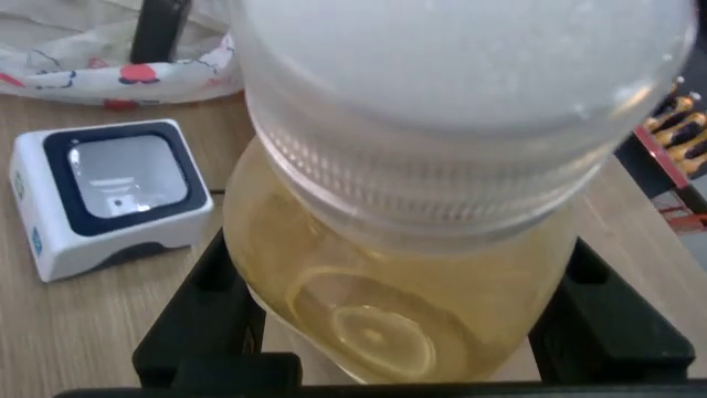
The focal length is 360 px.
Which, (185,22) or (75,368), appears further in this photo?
(185,22)

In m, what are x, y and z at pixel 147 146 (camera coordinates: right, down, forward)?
(-0.163, -0.042, 0.285)

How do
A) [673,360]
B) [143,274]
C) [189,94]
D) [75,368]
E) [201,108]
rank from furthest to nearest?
[201,108]
[189,94]
[143,274]
[75,368]
[673,360]

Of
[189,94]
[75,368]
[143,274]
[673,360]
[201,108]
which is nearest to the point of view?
[673,360]

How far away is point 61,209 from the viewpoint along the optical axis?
0.232 metres

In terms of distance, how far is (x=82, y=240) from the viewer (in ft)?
0.754

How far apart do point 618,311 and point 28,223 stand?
32.9cm

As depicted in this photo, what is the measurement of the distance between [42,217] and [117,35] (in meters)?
0.263

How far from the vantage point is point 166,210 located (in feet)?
0.873

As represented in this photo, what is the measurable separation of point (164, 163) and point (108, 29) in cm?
22.6

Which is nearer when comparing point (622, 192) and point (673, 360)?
point (673, 360)

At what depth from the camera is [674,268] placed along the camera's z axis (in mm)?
316

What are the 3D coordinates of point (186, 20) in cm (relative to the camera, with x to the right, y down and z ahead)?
(-16.8, -18.0, 36.1)

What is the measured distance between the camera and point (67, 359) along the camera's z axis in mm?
240

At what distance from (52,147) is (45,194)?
0.121 ft

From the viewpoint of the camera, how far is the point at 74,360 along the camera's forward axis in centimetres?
24.1

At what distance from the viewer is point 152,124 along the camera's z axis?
295 millimetres

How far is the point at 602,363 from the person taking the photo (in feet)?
0.218

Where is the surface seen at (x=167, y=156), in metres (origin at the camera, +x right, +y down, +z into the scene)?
(-0.149, -0.035, 0.289)

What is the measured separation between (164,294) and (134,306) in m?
0.023

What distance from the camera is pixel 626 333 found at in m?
0.068

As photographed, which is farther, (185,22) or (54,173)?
(185,22)

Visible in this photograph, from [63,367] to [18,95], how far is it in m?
0.222
